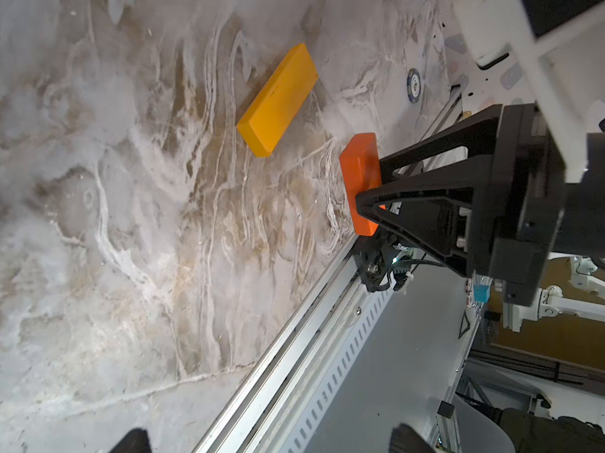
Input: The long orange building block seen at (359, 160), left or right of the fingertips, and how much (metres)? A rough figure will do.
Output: 0.06m to the right, roughly.
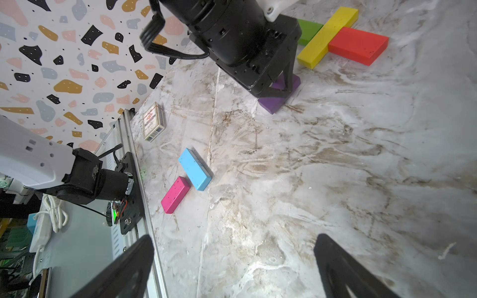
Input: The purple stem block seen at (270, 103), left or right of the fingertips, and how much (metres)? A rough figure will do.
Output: 0.05m to the right, roughly.
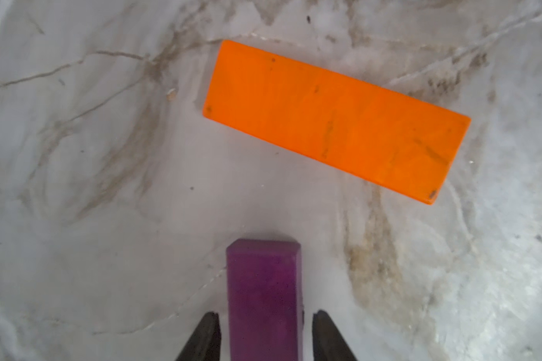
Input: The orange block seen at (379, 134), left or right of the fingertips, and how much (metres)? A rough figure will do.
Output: 0.04m to the right, roughly.
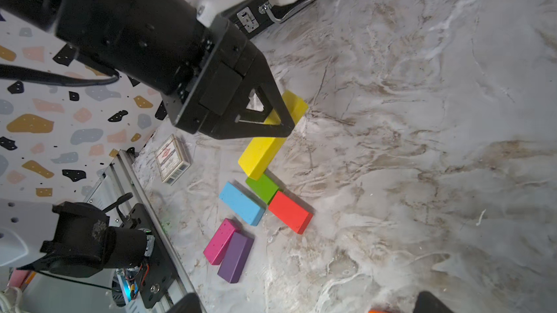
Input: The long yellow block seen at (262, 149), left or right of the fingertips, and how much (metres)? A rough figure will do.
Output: 0.05m to the left, roughly.
